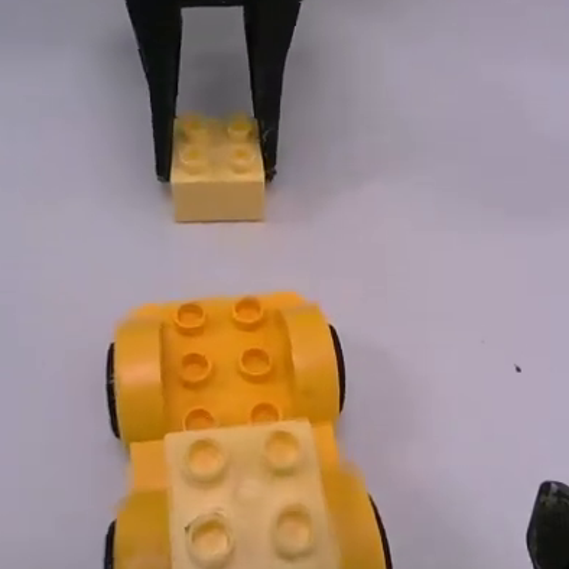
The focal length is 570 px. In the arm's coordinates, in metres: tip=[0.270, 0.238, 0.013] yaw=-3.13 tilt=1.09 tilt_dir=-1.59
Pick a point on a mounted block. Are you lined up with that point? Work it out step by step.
Mounted block: pixel (253, 533)
Spot straight below the gripper: (251, 539)
Offset right in the image: about 0.000 m
Offset up in the image: about 0.001 m
Image right, in the arm's axes = (cos(yaw), sin(yaw)) = (cos(-3.13), sin(-3.13)) = (-1.000, -0.012)
Image up, in the arm's axes = (-sin(yaw), cos(yaw)) = (0.012, -1.000)
Move = offset right * image right + offset up * image up = 0.000 * (-1.000, -0.012) + 0.001 * (0.012, -1.000) = (0.000, -0.001) m
New position = tip + move = (0.270, 0.238) + (0.000, -0.001) = (0.270, 0.237) m
Length of the move = sqrt(0.000^2 + (-0.001)^2) = 0.001 m
Lined up (within 0.02 m)? 0.001 < 0.02, so yes
